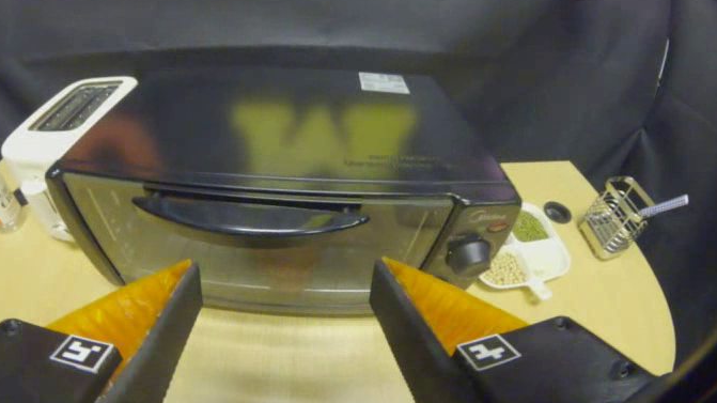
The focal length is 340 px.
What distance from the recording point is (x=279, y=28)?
445mm

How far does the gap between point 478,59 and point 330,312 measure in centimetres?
51.5

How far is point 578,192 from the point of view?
0.542m

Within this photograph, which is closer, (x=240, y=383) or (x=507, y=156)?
(x=240, y=383)

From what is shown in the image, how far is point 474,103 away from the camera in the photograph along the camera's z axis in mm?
599

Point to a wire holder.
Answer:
(616,215)

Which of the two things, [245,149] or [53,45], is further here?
[53,45]

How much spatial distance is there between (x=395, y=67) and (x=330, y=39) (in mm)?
121

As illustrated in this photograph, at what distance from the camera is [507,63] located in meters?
0.554

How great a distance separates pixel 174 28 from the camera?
1.327 feet

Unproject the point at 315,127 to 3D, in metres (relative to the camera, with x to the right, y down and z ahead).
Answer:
(-0.033, -0.065, 0.259)

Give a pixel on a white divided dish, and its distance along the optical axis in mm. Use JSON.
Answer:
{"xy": [535, 256], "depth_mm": 406}

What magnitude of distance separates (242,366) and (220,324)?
2.26 inches

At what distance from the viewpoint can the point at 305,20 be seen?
1.461 feet

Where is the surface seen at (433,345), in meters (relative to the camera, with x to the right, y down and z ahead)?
(0.025, 0.051, 0.095)

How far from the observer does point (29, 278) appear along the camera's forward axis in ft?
0.853

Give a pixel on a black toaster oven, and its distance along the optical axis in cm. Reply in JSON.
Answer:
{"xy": [279, 172], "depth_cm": 21.1}

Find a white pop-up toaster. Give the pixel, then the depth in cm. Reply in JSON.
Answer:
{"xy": [55, 142], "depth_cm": 24.4}

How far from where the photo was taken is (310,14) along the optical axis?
44.0 centimetres

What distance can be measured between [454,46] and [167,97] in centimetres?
46.4

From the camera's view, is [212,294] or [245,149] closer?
[245,149]

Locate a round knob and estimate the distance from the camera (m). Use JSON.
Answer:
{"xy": [468, 254], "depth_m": 0.239}
